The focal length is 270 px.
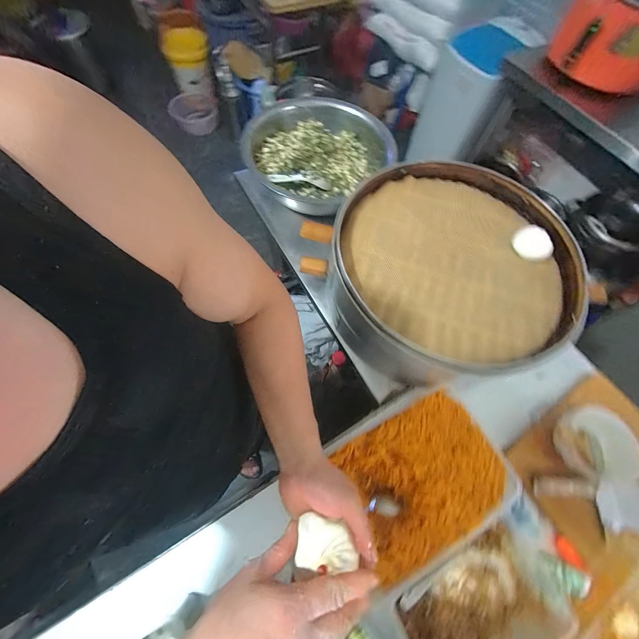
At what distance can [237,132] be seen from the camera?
198.0cm

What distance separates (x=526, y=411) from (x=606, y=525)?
23.1 centimetres

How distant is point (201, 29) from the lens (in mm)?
1720

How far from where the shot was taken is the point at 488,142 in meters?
1.610

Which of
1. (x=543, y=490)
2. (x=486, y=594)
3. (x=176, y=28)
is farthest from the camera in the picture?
(x=176, y=28)

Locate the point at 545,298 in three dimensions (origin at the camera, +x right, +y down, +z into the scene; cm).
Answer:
(43.4, -4.0, 51.8)

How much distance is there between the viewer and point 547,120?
1.234m

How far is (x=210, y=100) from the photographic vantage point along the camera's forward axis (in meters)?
1.878

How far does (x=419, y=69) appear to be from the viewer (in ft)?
5.380

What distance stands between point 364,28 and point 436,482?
270.0 cm

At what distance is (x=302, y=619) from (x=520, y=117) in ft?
6.453

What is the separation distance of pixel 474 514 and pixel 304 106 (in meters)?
1.063

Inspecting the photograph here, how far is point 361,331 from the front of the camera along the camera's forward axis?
54.5 cm

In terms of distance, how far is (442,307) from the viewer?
525 mm

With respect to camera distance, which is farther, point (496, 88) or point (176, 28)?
point (176, 28)

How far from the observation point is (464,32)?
1373mm

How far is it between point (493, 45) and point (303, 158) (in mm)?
1332

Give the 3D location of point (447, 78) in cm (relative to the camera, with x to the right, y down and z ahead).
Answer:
(70.4, -132.1, 147.9)

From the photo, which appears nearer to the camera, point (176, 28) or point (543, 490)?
point (543, 490)

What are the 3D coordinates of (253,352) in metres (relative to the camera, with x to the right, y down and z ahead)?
(-0.083, 0.042, 0.343)

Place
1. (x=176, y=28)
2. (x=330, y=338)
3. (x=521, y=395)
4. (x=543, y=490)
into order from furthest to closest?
1. (x=176, y=28)
2. (x=330, y=338)
3. (x=521, y=395)
4. (x=543, y=490)

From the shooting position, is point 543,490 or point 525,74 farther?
point 525,74

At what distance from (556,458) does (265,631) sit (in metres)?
0.570
